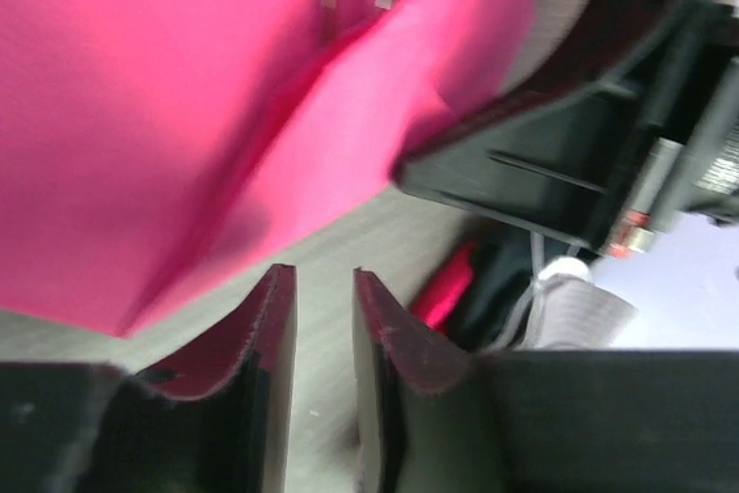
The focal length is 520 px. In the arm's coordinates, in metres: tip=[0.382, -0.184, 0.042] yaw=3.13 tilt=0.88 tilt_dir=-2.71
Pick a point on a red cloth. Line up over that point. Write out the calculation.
Red cloth: at (139, 116)
Going straight down, the gripper lands at: (266, 244)
Offset right in the image ≈ -0.032 m
Offset up in the image ≈ 0.052 m
Image right, in the arm's axes = (cos(yaw), sin(yaw)) = (cos(3.13), sin(3.13)) = (-1.000, 0.012)
Image up, in the arm's axes = (-sin(yaw), cos(yaw)) = (-0.012, -1.000)
Move = offset right * image right + offset up * image up = -0.032 * (-1.000, 0.012) + 0.052 * (-0.012, -1.000) = (0.031, -0.052) m
Target = tip + move = (0.382, -0.184) + (0.031, -0.052) = (0.413, -0.236) m
Length of the move = sqrt(0.031^2 + (-0.052)^2) = 0.061 m
Lined up before moving (within 0.02 m)? 0.061 >= 0.02, so no
